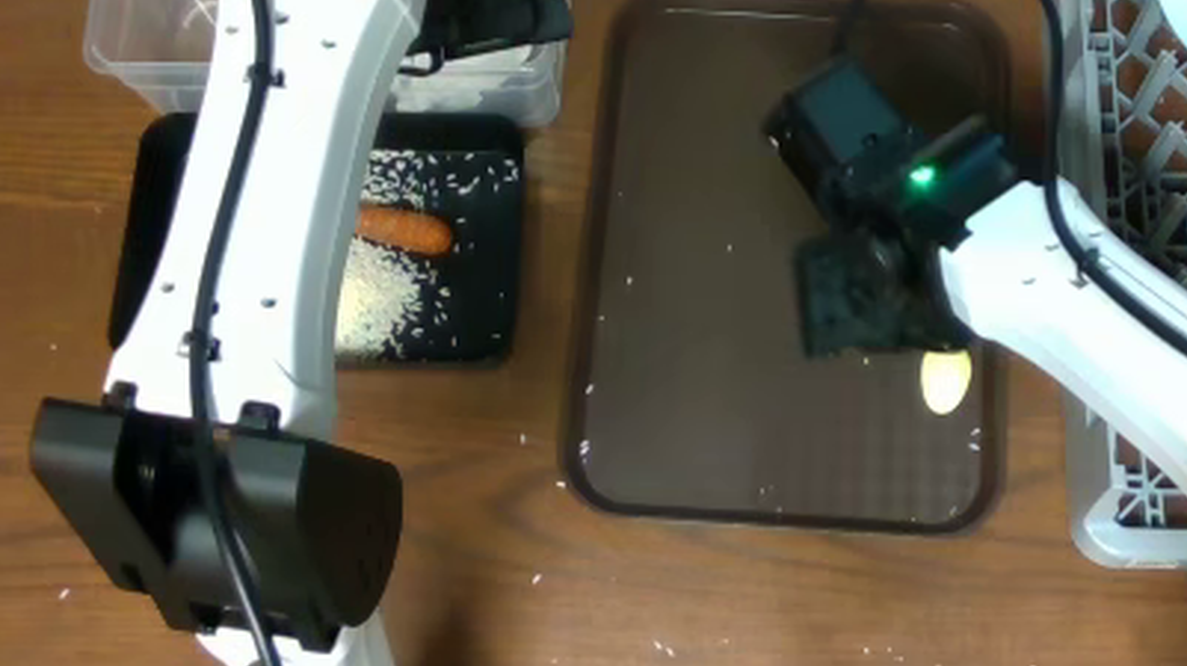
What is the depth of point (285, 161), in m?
0.46
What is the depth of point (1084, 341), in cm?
51.9
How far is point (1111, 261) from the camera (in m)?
0.54
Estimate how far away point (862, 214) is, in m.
0.62
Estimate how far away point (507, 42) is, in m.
0.68
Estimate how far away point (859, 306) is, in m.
0.74
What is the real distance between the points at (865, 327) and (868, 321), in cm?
1.5
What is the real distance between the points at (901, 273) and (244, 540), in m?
0.29
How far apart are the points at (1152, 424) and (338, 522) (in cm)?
29.8
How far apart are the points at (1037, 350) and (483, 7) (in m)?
0.32
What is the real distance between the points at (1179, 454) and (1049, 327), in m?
0.07
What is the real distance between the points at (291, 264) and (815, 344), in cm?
35.9
